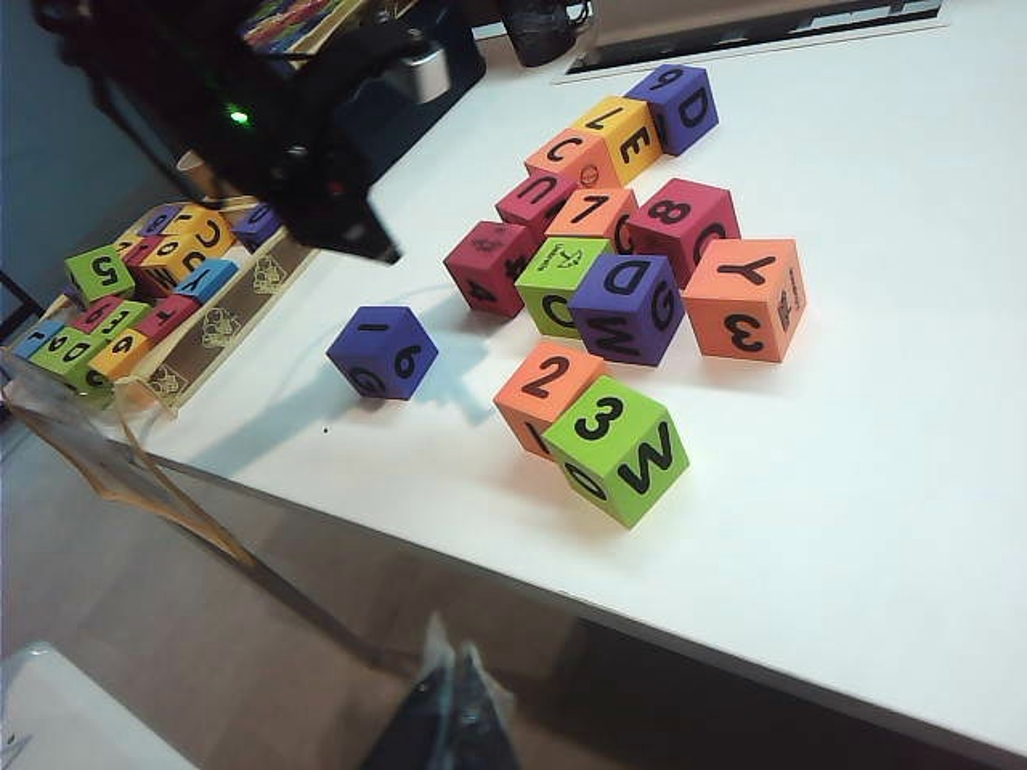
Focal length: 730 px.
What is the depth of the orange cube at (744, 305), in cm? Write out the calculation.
Real size ~ 7.0 cm
Edges: (744, 239), (744, 358)
Size in pixels = 358 - 239 = 119 px
Depth = focal length * real size / size in pixels = 730 * 7.0 / 119 = 42.9 cm
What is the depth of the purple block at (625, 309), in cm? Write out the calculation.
Real size ~ 6.7 cm
Edges: (624, 360), (627, 256)
Size in pixels = sqrt((627 - 624)**2 + (360 - 256)**2) = 104 px
Depth = focal length * real size / size in pixels = 730 * 6.7 / 104 = 47.0 cm
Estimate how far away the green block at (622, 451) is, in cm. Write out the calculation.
Real size ~ 6.6 cm
Edges: (575, 404), (662, 491)
Size in pixels = sqrt((662 - 575)**2 + (491 - 404)**2) = 123 px
Depth = focal length * real size / size in pixels = 730 * 6.6 / 123 = 39.2 cm
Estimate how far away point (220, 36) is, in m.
0.34
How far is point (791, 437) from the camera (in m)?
0.39
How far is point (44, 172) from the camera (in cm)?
265.7
